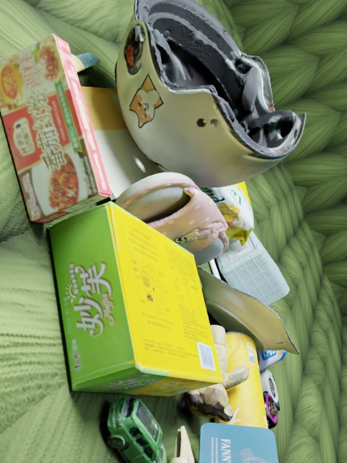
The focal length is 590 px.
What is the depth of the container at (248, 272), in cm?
103.2
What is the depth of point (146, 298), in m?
0.559
